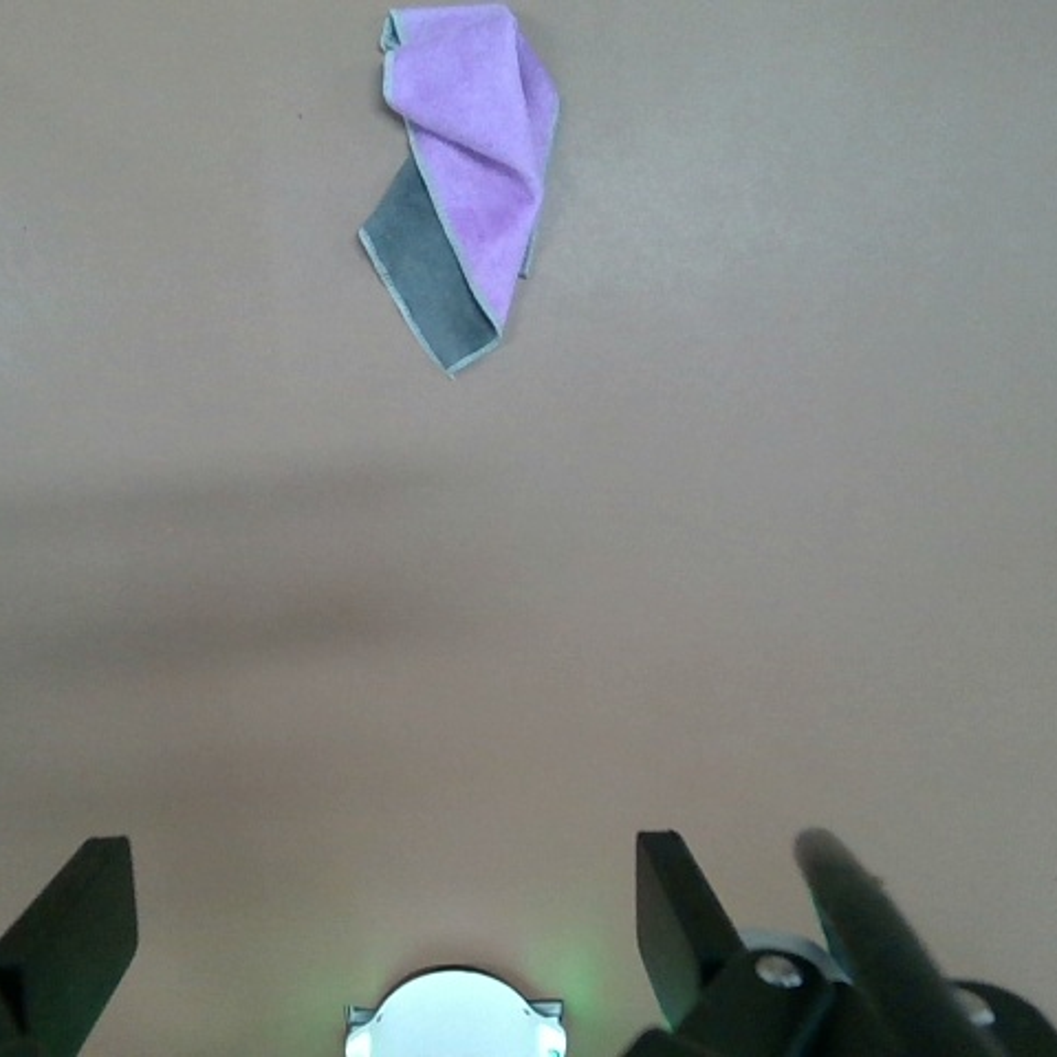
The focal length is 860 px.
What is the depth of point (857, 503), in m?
0.622
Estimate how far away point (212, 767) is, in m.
0.681
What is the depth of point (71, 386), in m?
0.613
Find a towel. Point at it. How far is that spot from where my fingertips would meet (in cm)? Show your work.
Where the fingertips would meet: pixel (387, 842), depth ≈ 16.4 cm
Towel: pixel (450, 232), depth ≈ 57.6 cm
Ahead = object depth - fingertip depth = 57.6 - 16.4 = 41.2 cm
Right of the fingertips ≈ 1.5 cm
Down from the fingertips ≈ -26.3 cm
Total distance = sqrt(ahead^2 + right^2 + down^2) = sqrt(41.2^2 + 1.5^2 + (-26.3)^2) = 48.9 cm
